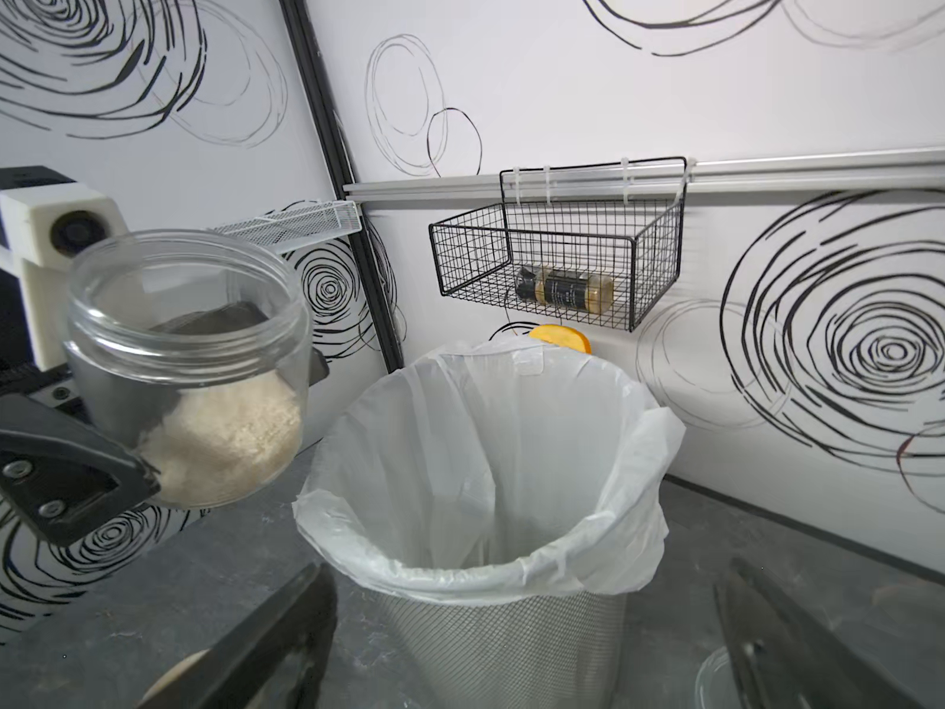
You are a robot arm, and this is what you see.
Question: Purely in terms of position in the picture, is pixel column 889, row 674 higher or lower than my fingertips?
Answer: Pixel column 889, row 674 is lower in the picture.

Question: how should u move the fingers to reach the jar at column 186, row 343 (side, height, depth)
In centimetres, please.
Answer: Getting the fingertips onto the jar at column 186, row 343 requires moving 12.4 centimeters left, 2.7 centimeters up and 6.6 centimeters forward.

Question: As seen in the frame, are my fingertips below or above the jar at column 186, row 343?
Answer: The fingertips appear below the jar at column 186, row 343 in the frame.

